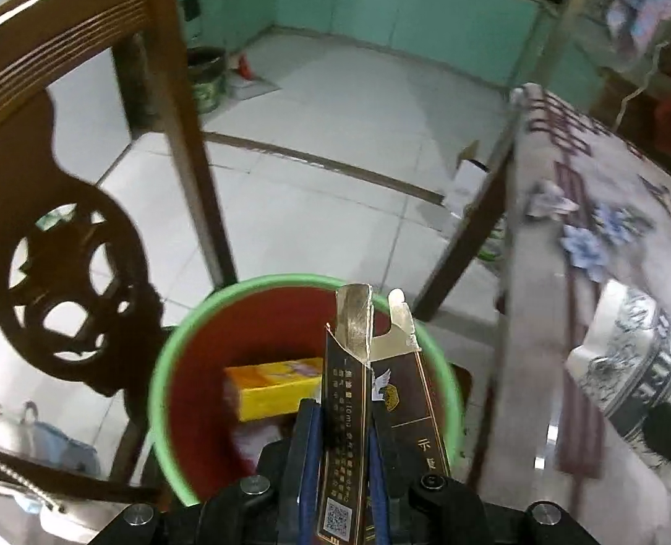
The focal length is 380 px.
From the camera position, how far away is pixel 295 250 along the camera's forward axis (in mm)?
1175

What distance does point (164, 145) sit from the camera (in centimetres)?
141.9

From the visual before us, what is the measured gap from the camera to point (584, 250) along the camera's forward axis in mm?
304

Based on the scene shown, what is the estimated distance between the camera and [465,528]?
2.36 inches

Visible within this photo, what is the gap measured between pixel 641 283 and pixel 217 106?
5.712ft

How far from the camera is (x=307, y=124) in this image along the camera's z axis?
1571 mm

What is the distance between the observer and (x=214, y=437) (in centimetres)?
34.6

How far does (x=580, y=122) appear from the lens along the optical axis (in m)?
0.479

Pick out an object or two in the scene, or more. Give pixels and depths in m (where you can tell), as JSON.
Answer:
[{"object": "patterned table", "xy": [625, 249], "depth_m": 0.321}, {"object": "green-rimmed bin", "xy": [198, 323], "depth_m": 0.296}, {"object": "wooden chair", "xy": [7, 163]}, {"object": "yellow box", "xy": [273, 391], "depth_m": 0.354}]

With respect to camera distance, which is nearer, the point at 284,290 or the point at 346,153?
the point at 284,290

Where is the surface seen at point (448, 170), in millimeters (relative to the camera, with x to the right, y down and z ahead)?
(471, -438, 1519)

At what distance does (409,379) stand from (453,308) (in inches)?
41.41

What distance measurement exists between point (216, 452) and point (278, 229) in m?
0.937

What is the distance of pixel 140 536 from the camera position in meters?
0.055

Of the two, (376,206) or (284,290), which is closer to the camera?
(284,290)

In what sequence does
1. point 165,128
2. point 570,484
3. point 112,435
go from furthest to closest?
point 112,435
point 165,128
point 570,484

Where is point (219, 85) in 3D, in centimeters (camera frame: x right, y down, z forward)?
(-52.7, -86.6, 153.3)

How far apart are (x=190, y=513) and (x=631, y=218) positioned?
50.8 centimetres
